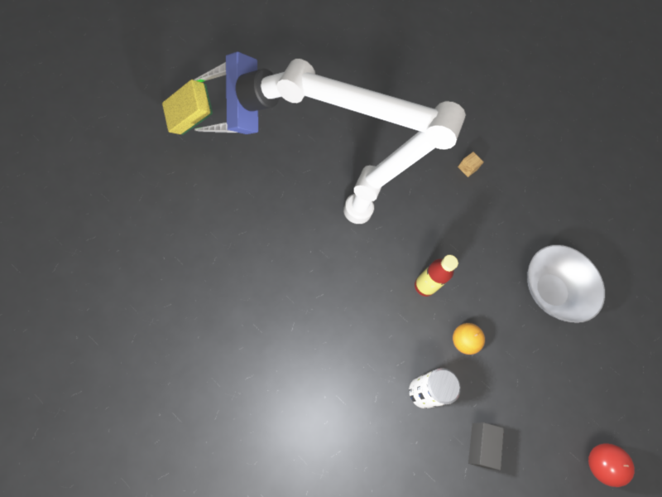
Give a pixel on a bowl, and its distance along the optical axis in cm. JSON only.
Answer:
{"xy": [565, 284], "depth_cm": 112.9}

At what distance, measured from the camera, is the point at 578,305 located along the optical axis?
1097 millimetres

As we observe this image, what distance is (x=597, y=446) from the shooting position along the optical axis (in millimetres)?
962

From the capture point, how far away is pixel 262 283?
40.07 inches

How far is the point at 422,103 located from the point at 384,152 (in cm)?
21.2

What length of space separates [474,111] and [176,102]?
31.88 inches

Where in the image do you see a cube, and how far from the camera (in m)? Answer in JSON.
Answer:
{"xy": [470, 164], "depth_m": 1.185}

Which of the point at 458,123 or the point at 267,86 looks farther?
the point at 267,86

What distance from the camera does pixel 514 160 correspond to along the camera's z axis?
126.2cm

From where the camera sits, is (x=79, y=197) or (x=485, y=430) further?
(x=79, y=197)

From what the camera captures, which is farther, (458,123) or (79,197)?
(79,197)

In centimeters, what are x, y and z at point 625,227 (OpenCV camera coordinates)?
(78.9, -5.7, 123.0)

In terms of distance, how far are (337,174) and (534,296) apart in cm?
55.0

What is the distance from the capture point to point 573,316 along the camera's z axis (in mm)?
1073

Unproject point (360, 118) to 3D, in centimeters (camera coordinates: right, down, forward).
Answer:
(7.9, -35.2, 123.8)

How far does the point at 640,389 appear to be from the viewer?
1.056 m

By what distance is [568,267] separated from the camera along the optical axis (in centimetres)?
112.9

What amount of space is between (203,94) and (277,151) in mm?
228

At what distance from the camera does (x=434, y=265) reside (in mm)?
967

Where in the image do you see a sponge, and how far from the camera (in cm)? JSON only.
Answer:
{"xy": [187, 107], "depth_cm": 100.1}

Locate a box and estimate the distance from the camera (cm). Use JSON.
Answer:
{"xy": [486, 446], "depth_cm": 90.2}
